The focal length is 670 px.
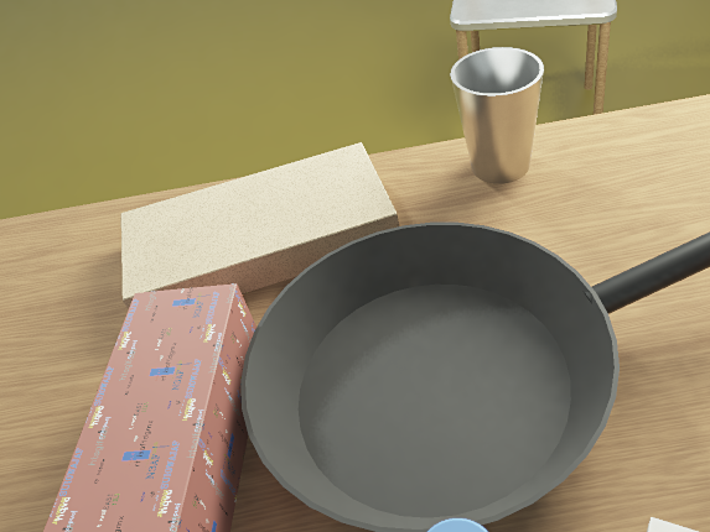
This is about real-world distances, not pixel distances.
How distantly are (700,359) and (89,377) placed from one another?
441 mm

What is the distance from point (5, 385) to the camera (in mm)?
540

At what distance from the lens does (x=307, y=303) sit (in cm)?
50.0

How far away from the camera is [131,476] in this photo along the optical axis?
0.378m

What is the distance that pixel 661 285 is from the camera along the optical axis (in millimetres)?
430

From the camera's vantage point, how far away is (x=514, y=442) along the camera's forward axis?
417 millimetres

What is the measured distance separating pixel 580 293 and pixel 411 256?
134 millimetres

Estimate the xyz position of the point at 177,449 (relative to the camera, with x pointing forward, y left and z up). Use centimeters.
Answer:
(38.4, 9.7, -10.1)

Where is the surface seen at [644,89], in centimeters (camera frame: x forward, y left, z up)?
(218.3, -98.0, 59.8)

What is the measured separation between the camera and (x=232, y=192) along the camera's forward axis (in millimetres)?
604

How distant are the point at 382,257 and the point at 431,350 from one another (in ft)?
0.278

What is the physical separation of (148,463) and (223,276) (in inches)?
7.46

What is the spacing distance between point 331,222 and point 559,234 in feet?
0.615

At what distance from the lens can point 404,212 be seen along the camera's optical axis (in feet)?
1.952

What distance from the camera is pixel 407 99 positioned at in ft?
7.855

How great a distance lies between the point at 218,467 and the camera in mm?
410

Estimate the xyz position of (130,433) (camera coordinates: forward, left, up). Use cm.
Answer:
(39.8, 12.6, -9.5)
